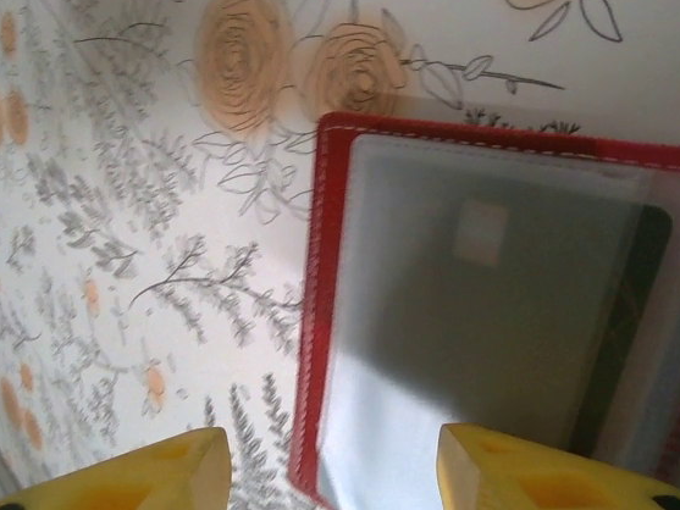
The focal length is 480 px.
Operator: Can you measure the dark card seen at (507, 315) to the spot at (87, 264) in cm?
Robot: 19.5
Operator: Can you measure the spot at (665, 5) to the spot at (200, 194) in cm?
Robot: 12.4
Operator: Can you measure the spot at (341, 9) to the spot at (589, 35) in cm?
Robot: 5.4
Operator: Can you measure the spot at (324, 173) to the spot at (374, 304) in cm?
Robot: 3.3
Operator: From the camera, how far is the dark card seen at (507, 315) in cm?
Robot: 8.6
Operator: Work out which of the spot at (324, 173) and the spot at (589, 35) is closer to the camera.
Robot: spot at (589, 35)
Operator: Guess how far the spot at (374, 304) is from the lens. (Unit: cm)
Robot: 10.5
